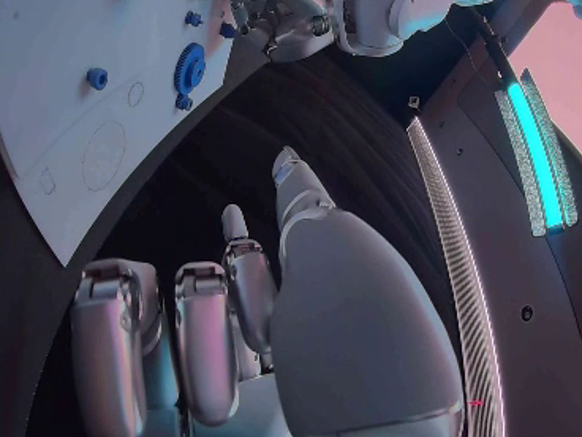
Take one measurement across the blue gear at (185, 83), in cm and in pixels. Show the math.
Physical size: about 7.6 cm
Edge pixels: (179, 108), (197, 44)
Size in the image = sqrt((197 - 179)^2 + (108 - 44)^2) = 66 px
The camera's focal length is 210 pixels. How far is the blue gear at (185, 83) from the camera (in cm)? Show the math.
Depth = focal length * physical size / size in the image = 210 * 7.6 / 66 = 24.2 cm
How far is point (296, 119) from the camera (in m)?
1.074
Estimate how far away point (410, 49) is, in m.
2.182
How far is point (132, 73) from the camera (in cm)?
14.3
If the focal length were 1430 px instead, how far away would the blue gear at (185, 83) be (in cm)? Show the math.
Depth = focal length * physical size / size in the image = 1430 * 7.6 / 66 = 164.7 cm
